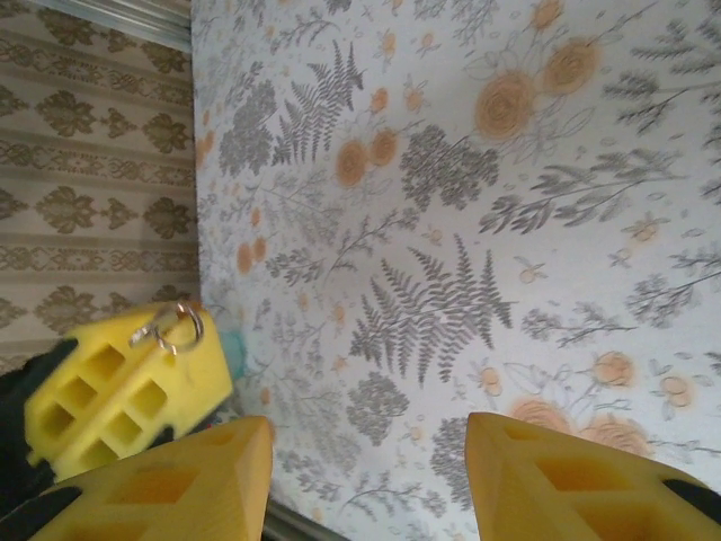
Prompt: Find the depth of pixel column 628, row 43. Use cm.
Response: It's 21 cm away.

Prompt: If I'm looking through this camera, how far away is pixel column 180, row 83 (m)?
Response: Around 0.74 m.

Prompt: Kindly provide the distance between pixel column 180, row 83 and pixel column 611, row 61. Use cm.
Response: That's roughly 71 cm.

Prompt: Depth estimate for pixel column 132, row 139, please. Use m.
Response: 0.68 m, roughly.

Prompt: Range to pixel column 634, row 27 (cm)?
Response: Around 21 cm.

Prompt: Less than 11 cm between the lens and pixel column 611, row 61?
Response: no

